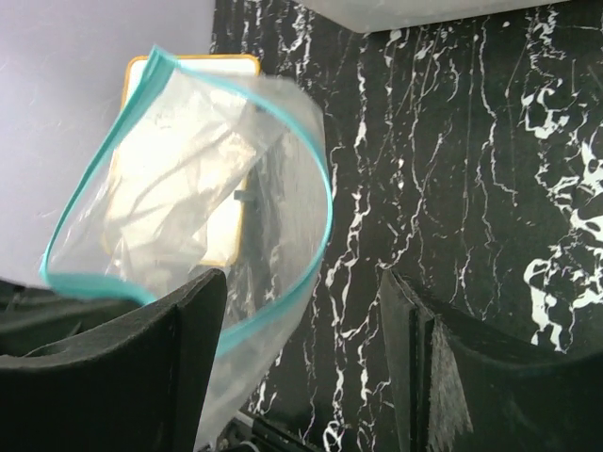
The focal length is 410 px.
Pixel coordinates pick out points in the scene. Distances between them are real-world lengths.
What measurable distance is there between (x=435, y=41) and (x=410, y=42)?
0.031 m

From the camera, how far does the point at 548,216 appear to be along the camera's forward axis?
0.290 m

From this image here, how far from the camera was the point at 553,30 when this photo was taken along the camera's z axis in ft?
0.996

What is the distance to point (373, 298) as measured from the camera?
15.92 inches

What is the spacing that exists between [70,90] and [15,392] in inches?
27.70

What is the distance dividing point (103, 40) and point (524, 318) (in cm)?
70.6

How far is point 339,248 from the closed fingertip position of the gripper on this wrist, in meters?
0.302

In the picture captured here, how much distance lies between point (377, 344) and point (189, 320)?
0.321 metres

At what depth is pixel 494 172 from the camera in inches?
12.85

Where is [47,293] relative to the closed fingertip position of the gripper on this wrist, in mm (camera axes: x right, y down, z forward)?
(-151, 21, 99)

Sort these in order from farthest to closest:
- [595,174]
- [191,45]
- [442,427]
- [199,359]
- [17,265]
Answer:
[191,45], [17,265], [595,174], [199,359], [442,427]

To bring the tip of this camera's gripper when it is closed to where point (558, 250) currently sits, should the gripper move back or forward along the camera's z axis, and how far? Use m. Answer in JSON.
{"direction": "forward", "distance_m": 0.133}

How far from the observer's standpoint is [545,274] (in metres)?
0.287

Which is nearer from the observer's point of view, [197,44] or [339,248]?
[339,248]

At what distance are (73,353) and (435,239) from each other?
0.327 meters

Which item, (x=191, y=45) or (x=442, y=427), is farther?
(x=191, y=45)

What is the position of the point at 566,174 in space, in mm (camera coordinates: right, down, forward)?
(193, -37, 284)

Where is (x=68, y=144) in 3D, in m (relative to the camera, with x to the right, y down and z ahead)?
(-0.351, -0.123, 0.634)

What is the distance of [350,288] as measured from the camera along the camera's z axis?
1.409 ft

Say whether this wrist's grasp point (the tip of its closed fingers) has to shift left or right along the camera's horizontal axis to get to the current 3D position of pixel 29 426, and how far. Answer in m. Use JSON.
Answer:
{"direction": "left", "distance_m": 0.034}

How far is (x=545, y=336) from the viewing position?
0.282 meters

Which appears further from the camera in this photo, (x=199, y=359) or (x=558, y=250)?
(x=558, y=250)

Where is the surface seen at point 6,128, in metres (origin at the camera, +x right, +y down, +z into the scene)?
(-0.408, -0.135, 0.585)

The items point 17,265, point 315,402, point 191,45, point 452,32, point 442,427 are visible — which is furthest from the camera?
point 191,45

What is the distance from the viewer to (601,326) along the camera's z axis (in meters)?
0.257

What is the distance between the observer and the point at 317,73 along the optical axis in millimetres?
512

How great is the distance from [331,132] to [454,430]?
1.436ft
